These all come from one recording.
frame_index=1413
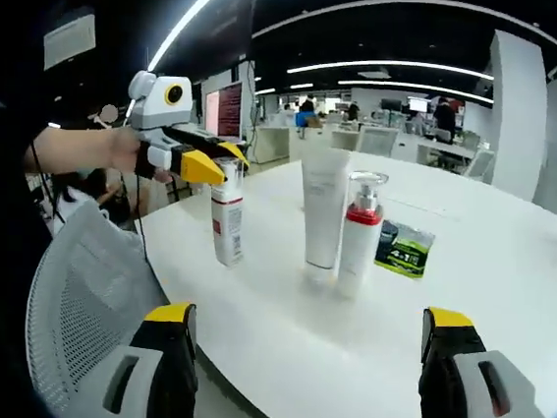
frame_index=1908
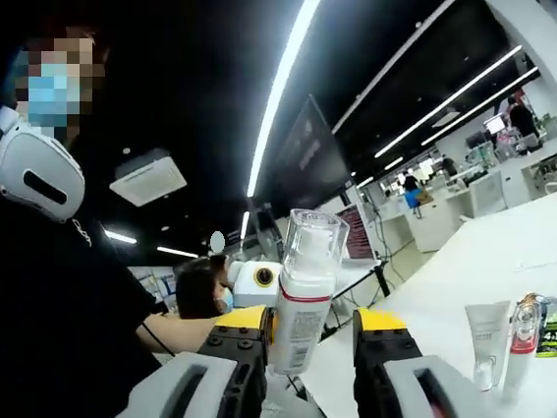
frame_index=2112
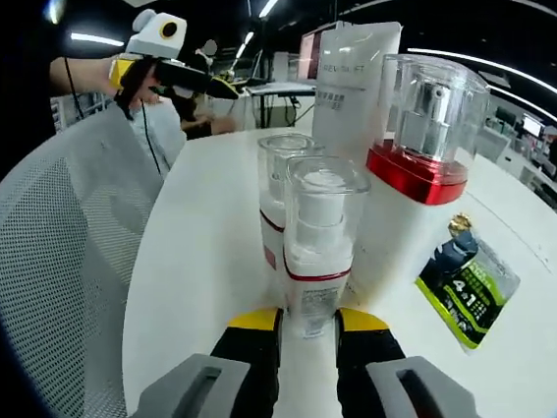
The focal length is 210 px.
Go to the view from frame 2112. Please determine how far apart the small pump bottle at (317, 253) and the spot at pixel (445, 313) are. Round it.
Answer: Between the small pump bottle at (317, 253) and the spot at pixel (445, 313), the distance is 16 centimeters.
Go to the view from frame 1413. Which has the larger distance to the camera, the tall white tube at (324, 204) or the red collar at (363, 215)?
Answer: Ranking the tall white tube at (324, 204) and the red collar at (363, 215) by depth, the farther comes out as the tall white tube.
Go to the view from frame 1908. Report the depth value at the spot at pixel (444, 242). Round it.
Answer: The spot at pixel (444, 242) sits 213 centimeters from the camera.
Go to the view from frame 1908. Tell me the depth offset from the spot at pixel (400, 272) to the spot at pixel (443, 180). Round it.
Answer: The additional distance from the camera to the spot at pixel (443, 180), beyond the spot at pixel (400, 272), is 122 centimeters.
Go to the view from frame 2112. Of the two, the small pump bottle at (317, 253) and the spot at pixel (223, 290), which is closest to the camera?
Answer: Comparing the small pump bottle at (317, 253) and the spot at pixel (223, 290), the smaller distance from the camera belongs to the small pump bottle at (317, 253).
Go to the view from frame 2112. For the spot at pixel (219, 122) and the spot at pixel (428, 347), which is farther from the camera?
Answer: When the spot at pixel (219, 122) and the spot at pixel (428, 347) are compared by camera distance, the farther is the spot at pixel (219, 122).
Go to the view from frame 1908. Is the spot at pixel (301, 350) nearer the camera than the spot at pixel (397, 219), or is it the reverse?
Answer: Of the spot at pixel (301, 350) and the spot at pixel (397, 219), the shallower in depth is the spot at pixel (301, 350).
